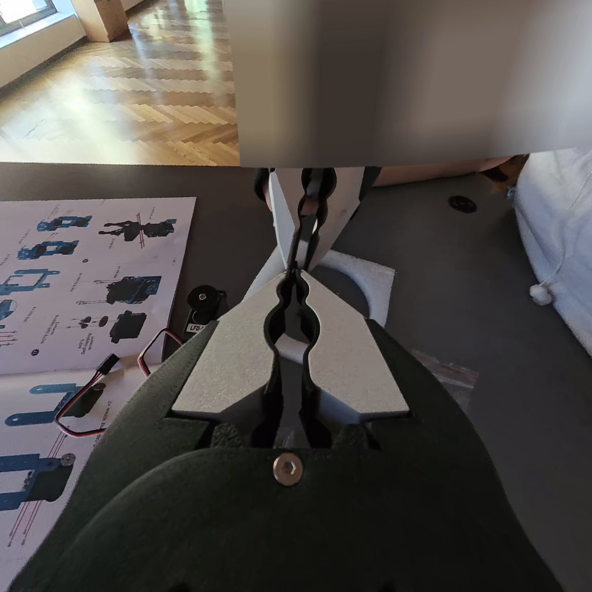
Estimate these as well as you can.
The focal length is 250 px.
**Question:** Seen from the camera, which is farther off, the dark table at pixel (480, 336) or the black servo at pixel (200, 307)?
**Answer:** The dark table

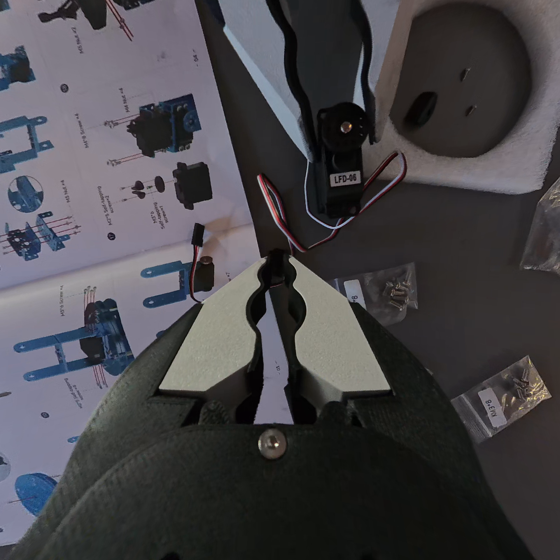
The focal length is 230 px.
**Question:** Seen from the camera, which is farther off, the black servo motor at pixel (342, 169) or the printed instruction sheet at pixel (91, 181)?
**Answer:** The printed instruction sheet

